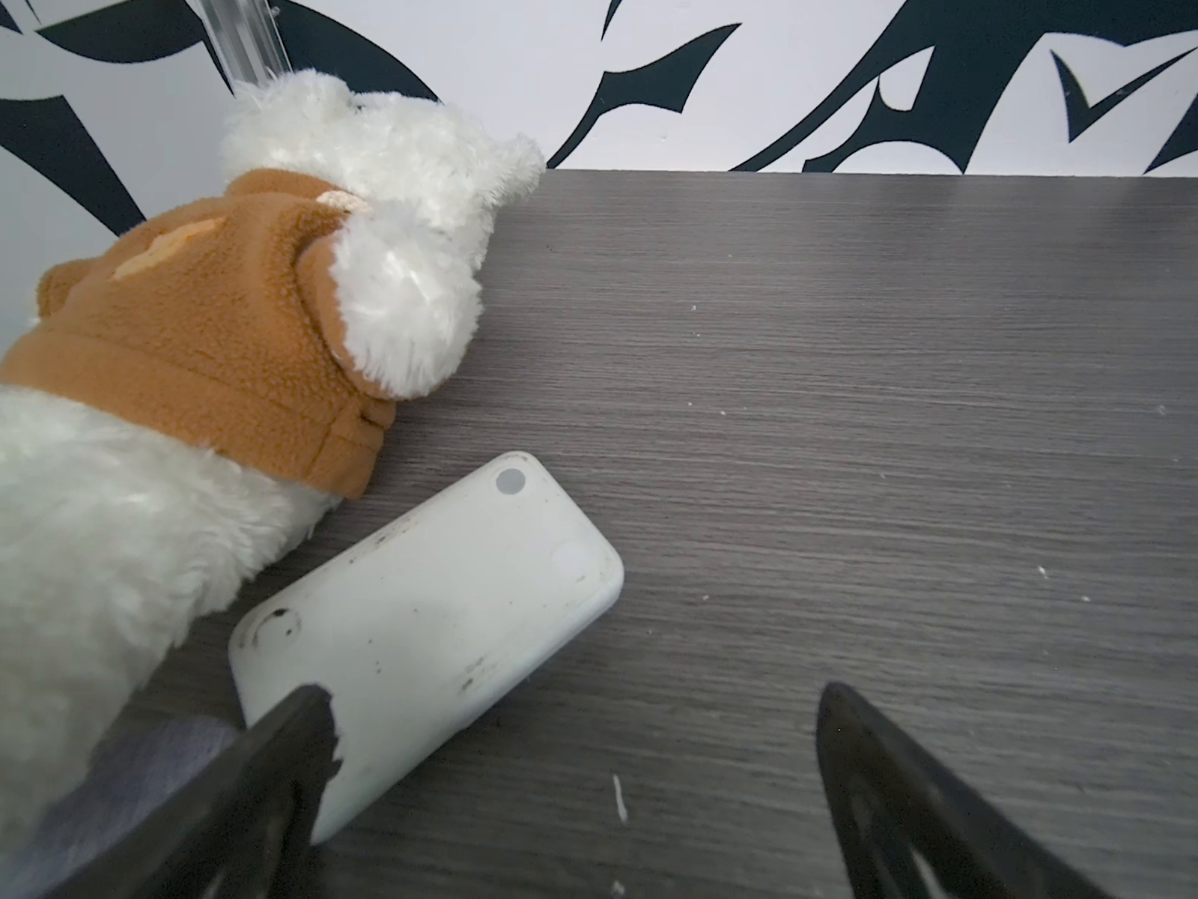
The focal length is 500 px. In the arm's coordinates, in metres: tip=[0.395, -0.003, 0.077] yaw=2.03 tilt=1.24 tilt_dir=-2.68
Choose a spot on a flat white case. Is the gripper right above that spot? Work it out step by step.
Flat white case: at (427, 607)
Going straight down, the gripper lands at: (570, 792)
Error right in the image ≈ -0.041 m
Error up in the image ≈ 0.039 m
Image right, in the arm's axes = (cos(yaw), sin(yaw)) = (cos(2.03), sin(2.03)) = (-0.443, 0.896)
Image up, in the arm's axes = (-sin(yaw), cos(yaw)) = (-0.896, -0.443)
Move = error right * image right + error up * image up = -0.041 * (-0.443, 0.896) + 0.039 * (-0.896, -0.443) = (-0.017, -0.054) m
Goal = tip + move = (0.395, -0.003) + (-0.017, -0.054) = (0.378, -0.057) m
Distance to move = sqrt((-0.017)^2 + (-0.054)^2) = 0.057 m
Lined up (within 0.02 m)? 0.057 >= 0.02, so no
